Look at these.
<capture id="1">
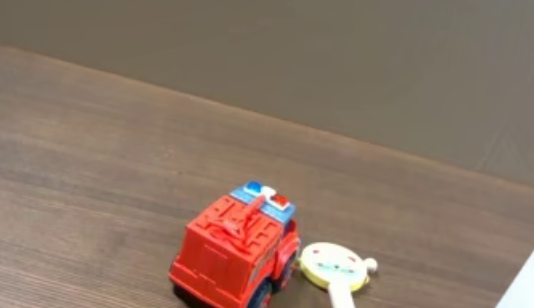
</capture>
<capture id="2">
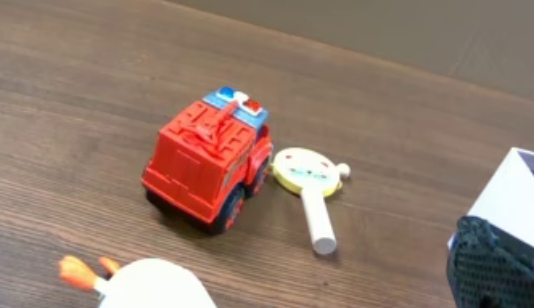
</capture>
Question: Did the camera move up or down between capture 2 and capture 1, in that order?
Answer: Up.

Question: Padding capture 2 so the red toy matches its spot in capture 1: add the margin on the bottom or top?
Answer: Top.

